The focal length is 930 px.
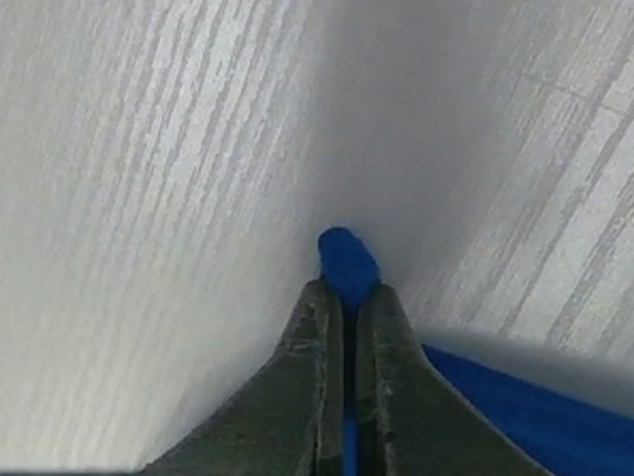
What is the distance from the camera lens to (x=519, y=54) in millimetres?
128

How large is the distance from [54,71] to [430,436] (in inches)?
3.27

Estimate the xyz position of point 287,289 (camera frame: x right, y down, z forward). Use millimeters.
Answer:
(-5, 8, 151)

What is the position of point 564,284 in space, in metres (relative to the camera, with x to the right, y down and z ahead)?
(0.039, 0.007, 0.145)

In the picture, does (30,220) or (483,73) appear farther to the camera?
(30,220)

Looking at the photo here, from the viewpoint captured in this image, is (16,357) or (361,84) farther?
(16,357)

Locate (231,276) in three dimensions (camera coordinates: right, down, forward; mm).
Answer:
(-14, 6, 151)

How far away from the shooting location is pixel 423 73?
0.131 meters

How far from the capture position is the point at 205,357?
0.524 ft

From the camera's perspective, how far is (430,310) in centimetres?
15.0

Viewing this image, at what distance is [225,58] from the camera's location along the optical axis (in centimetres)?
13.3

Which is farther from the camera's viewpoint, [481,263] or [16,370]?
[16,370]

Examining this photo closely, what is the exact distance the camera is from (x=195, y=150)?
0.462 ft

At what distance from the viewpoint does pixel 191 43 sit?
133 mm

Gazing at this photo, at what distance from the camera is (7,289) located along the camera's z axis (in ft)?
0.516

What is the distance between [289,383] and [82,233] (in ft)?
0.206

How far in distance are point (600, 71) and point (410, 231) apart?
0.123 feet

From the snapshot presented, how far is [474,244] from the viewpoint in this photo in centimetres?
14.3

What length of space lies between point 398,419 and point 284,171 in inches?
2.29

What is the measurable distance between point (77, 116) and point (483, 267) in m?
0.067
